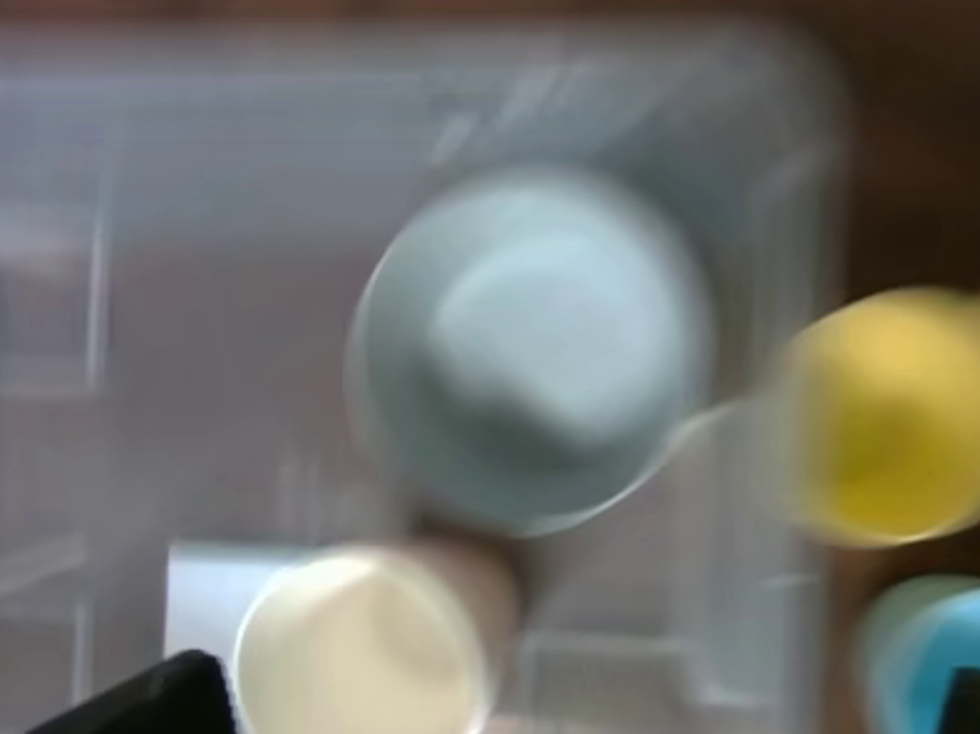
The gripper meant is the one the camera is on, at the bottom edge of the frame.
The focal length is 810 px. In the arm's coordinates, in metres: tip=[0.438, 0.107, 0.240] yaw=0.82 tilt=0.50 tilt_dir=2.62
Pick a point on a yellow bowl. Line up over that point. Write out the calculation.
Yellow bowl: pixel (914, 378)
Spot straight below the gripper: (646, 549)
Offset right in the picture ≈ 0.092 m
Offset up in the picture ≈ 0.064 m
Picture right, in the arm's axes = (cos(yaw), sin(yaw)) = (cos(0.82), sin(0.82)) = (0.682, 0.731)
Picture up, in the arm's axes = (-sin(yaw), cos(yaw)) = (-0.731, 0.682)
Move = offset right * picture right + offset up * picture up = 0.092 * (0.682, 0.731) + 0.064 * (-0.731, 0.682) = (0.016, 0.111) m
Goal = tip + move = (0.438, 0.107) + (0.016, 0.111) = (0.454, 0.218) m
Distance to move = sqrt(0.016^2 + 0.111^2) = 0.112 m
Lined up already (within 0.02 m)? 0.112 >= 0.02, so no
